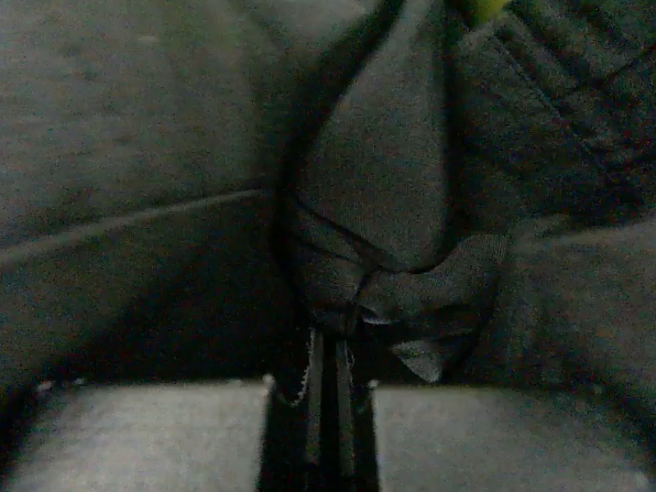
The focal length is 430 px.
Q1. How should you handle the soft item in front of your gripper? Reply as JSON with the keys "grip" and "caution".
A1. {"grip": "pinch a loose fold gently", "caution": "lift slowly so it doesn't snag or stretch"}

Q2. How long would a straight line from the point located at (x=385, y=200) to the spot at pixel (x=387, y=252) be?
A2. 0.015 m

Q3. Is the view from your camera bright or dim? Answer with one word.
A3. Dim

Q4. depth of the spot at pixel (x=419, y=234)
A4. 0.124 m

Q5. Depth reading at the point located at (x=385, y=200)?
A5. 0.123 m

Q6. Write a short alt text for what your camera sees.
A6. Gripper close to bunched dark fabric

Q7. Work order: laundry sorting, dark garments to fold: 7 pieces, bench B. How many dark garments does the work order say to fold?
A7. 7 pieces

